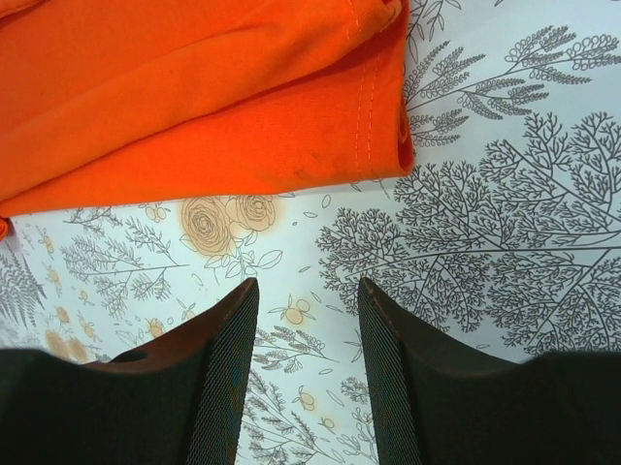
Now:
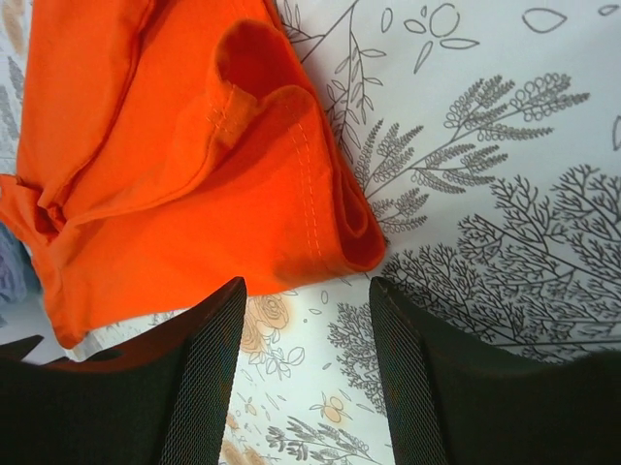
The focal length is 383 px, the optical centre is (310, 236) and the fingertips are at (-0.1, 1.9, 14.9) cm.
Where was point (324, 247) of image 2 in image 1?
[375, 150]
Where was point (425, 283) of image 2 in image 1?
[437, 194]
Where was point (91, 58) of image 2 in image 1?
out of view
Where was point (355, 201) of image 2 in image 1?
[403, 113]
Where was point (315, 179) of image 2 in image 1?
[382, 87]
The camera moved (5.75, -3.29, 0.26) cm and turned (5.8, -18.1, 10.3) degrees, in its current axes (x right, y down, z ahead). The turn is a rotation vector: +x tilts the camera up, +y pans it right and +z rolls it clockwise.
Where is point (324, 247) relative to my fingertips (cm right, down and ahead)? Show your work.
Match in image 1: (375, 150)
Lens distortion: small
Without the rotation = (375, 150) rotated by (-5.8, 18.1, -10.3) degrees = (493, 161)
Shift in x = 493 - 324 = 169 px
Pixels from centre = 493 - 310 = 183 px
Depth = (focal length * move right - pixels from centre * move ahead) / shift = (383 * 5.75 - 183 * 0.26) / 169 = (2202.25 - 47.58) / 169 = 2154.67 / 169 = 12.7 cm
Right of the camera = (x - centre x) * depth / focal length = (324 - 310) * 12.7 / 383 = 0.5 cm
Down from the camera = (y - centre y) * depth / focal length = (247 - 236) * 12.7 / 383 = 0.4 cm
Offset = (right, down, depth) - fingertips = (0.5, 0.4, 12.7) - (-0.1, 1.9, 14.9) = (0.6, -1.5, -2.2) cm
Between the fingers? no
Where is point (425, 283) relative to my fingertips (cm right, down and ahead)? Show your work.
Match in image 1: (437, 194)
Lens distortion: small
Without the rotation = (437, 194) rotated by (-5.8, 18.1, -10.3) degrees = (582, 191)
Shift in x = 582 - 425 = 157 px
Pixels from centre = 582 - 310 = 272 px
Depth = (focal length * move right - pixels from centre * move ahead) / shift = (383 * 5.75 - 272 * 0.26) / 157 = (2202.25 - 70.72) / 157 = 2131.53 / 157 = 13.6 cm
Right of the camera = (x - centre x) * depth / focal length = (425 - 310) * 13.6 / 383 = 4.1 cm
Down from the camera = (y - centre y) * depth / focal length = (283 - 236) * 13.6 / 383 = 1.7 cm
Offset = (right, down, depth) - fingertips = (4.1, 1.7, 13.6) - (-0.1, 1.9, 14.9) = (4.2, -0.2, -1.3) cm
Between the fingers? maybe
